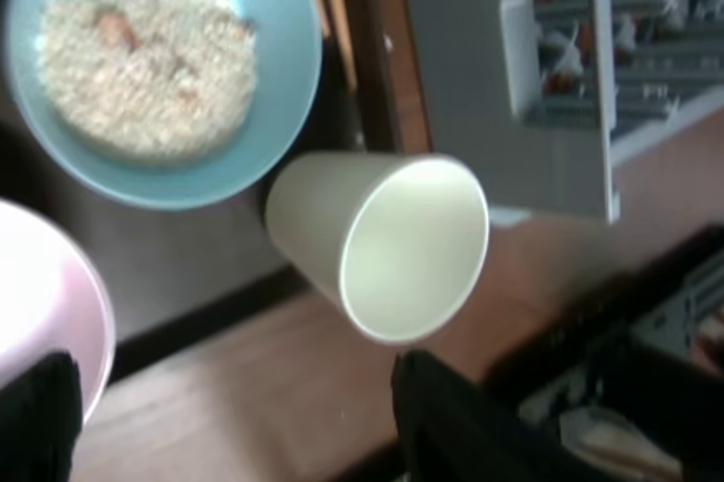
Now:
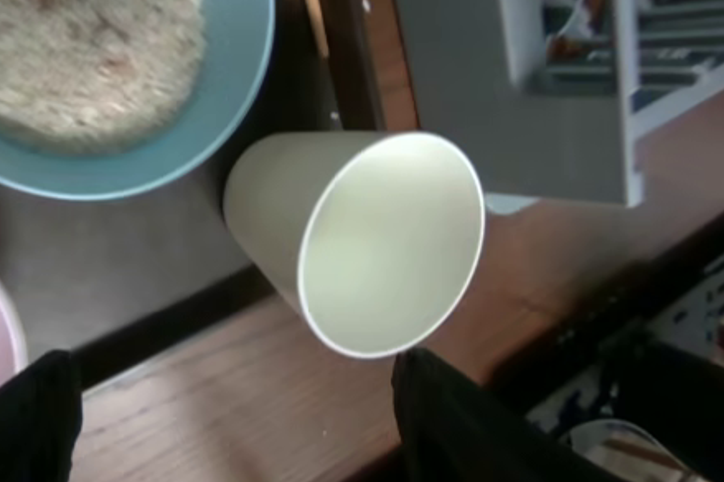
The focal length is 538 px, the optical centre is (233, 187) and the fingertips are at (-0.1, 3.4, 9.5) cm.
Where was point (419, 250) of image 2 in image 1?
[433, 256]
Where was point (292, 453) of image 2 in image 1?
[313, 432]
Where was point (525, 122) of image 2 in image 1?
[523, 148]
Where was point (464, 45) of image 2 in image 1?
[473, 81]
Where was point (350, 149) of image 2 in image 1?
[381, 174]
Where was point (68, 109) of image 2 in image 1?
[148, 132]
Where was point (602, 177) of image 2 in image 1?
[587, 196]
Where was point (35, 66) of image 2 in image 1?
[123, 96]
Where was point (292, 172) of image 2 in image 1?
[331, 190]
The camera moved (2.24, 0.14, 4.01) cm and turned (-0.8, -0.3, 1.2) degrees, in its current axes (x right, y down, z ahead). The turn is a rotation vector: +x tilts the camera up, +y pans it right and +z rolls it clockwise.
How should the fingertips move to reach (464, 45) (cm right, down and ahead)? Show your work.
Match in image 1: (473, 81)
Lens distortion: small
Without the rotation = (473, 81) rotated by (0.8, 0.3, -1.2) degrees = (475, 68)
Parallax in y = 68 - 45 = 23 px
Pixels from centre = 68 - 187 = -119 px
Depth = (focal length × move down - pixels from centre × move ahead) / parallax = (538 × 0.14 - (-119) × 4.01) / 23 = (75.32 - (-477.19)) / 23 = 552.51 / 23 = 24.0 cm
Right of the camera = (x - centre x) × depth / focal length = (464 - 233) × 24.0 / 538 = 10.3 cm
Down from the camera = (y - centre y) × depth / focal length = (45 - 187) × 24.0 / 538 = -6.3 cm
Offset = (right, down, depth) - fingertips = (10.3, -6.3, 24.0) - (-0.1, 3.4, 9.5) = (10.4, -9.7, 14.5) cm
If I closed now, would that point be between the fingertips? no
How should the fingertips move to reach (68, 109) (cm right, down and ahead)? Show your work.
Match in image 1: (148, 132)
Lens distortion: small
Without the rotation = (148, 132) rotated by (0.8, 0.3, -1.2) degrees = (150, 126)
Parallax in x = 150 - 68 = 82 px
Pixels from centre = 150 - 233 = -83 px
Depth = (focal length × move right - pixels from centre × move ahead) / parallax = (538 × 2.24 - (-83) × 4.01) / 82 = (1205.12 - (-332.83)) / 82 = 1537.95 / 82 = 18.8 cm
Right of the camera = (x - centre x) × depth / focal length = (68 - 233) × 18.8 / 538 = -5.8 cm
Down from the camera = (y - centre y) × depth / focal length = (109 - 187) × 18.8 / 538 = -2.7 cm
Offset = (right, down, depth) - fingertips = (-5.8, -2.7, 18.8) - (-0.1, 3.4, 9.5) = (-5.7, -6.1, 9.3) cm
If I closed now, would that point be between the fingertips? no
